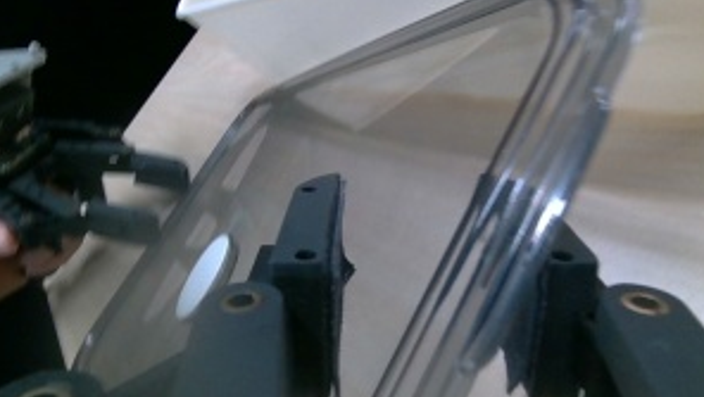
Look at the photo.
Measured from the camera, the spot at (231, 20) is 9.8 inches away.
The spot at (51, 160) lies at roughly 13.0 inches from the camera.
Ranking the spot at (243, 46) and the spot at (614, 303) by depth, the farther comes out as the spot at (243, 46).
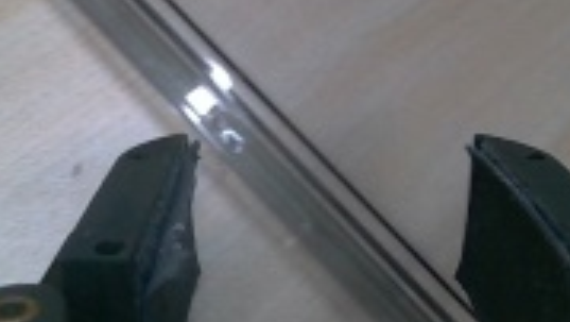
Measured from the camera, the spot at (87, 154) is 4.5 inches away.
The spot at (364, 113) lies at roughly 5.2 inches from the camera.
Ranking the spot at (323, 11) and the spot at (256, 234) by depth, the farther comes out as the spot at (323, 11).
